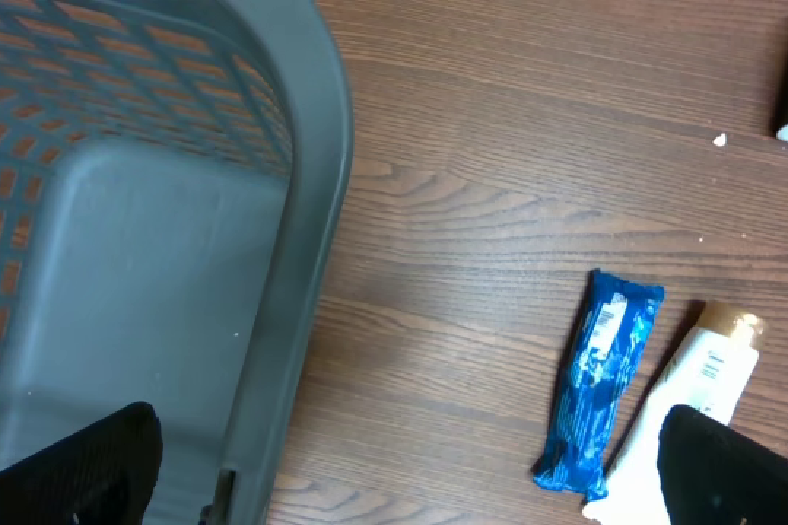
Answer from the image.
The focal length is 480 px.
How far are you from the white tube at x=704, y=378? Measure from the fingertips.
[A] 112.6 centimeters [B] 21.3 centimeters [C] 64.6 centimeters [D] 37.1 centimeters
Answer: D
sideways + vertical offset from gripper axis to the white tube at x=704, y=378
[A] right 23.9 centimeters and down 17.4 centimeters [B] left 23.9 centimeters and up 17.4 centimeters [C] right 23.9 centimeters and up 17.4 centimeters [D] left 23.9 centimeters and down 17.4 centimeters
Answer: A
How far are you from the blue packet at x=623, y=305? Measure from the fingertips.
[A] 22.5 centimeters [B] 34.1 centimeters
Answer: B
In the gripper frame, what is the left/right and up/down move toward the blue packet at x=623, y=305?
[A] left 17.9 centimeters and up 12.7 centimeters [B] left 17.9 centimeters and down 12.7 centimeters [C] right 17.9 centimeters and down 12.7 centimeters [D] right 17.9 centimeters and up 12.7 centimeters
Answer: C
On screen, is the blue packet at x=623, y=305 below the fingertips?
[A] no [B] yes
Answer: A
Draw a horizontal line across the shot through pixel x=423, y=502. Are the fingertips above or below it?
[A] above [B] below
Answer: A
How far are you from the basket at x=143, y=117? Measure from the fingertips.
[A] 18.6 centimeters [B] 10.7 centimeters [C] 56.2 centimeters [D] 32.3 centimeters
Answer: D
